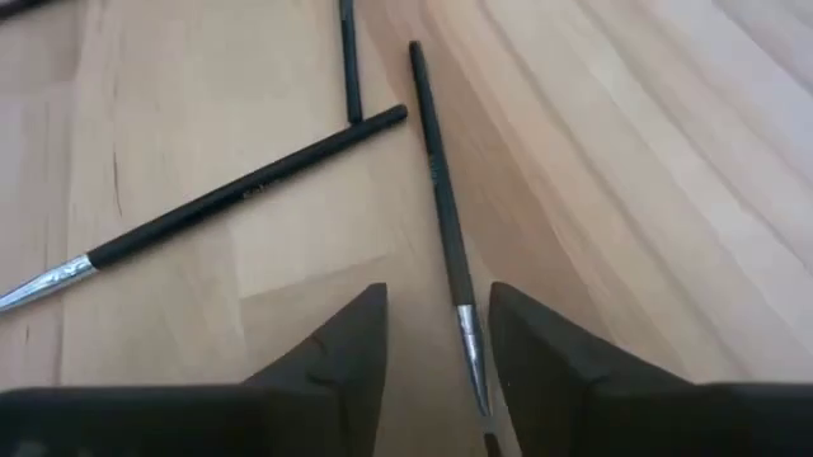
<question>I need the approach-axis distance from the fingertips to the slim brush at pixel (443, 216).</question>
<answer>About 2.4 centimetres</answer>
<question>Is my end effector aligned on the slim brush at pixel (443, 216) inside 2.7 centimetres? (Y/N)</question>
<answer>Y</answer>
